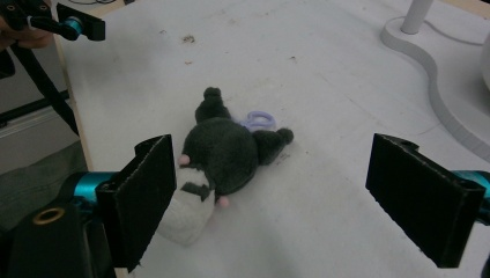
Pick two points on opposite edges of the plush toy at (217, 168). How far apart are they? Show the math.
Real size ≈ 9.6 cm
Edge pixels: (175, 241), (242, 126)
Apparent size = sqrt((242 - 175)^2 + (241 - 126)^2) = 133 px
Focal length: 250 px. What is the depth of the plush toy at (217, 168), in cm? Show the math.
Distance from the camera = focal length * real size / apparent size = 250 * 9.6 / 133 = 18.0 cm
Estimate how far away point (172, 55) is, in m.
0.35
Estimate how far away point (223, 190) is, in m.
0.19
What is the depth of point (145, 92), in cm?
30.7
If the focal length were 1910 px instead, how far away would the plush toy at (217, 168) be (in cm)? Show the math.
Distance from the camera = focal length * real size / apparent size = 1910 * 9.6 / 133 = 137.9 cm
